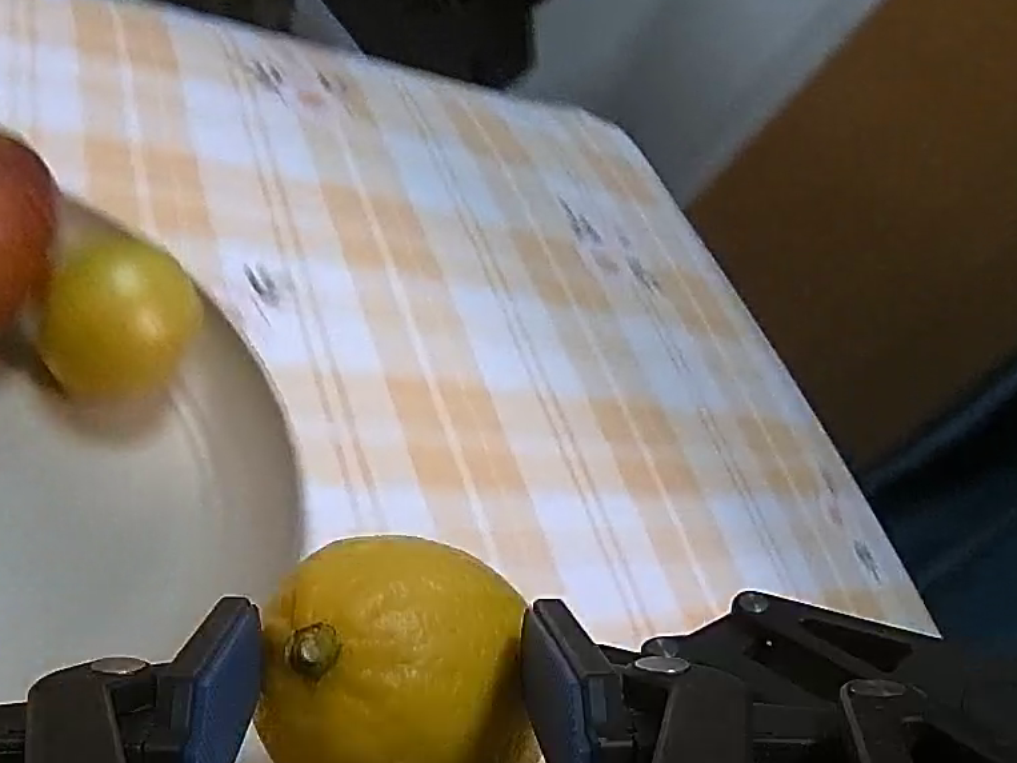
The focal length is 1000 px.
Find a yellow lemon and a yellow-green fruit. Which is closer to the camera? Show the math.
Yellow lemon: at (388, 696), depth ≈ 14.4 cm
Yellow-green fruit: at (121, 306), depth ≈ 26.2 cm
Compare the depths: 14.4 < 26.2
Closer: yellow lemon
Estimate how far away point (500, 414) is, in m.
0.386
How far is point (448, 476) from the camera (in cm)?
34.9
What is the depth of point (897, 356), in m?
0.839
